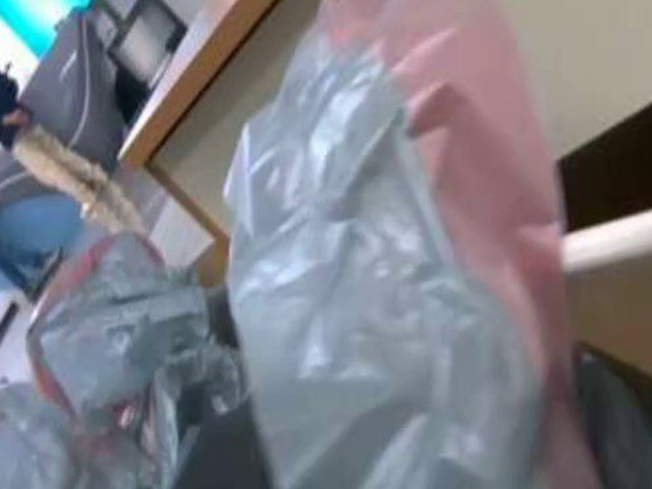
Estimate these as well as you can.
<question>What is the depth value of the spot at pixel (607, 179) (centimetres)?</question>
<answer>64.2 cm</answer>
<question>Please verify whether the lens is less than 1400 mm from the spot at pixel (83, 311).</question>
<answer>Yes</answer>
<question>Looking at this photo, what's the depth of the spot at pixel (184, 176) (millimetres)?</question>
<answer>470 mm</answer>
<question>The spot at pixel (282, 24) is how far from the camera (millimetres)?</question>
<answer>364 mm</answer>
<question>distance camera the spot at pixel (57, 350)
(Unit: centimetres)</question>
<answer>93.4 cm</answer>
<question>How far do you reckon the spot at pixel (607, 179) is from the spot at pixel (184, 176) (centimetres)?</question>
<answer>42.1 cm</answer>
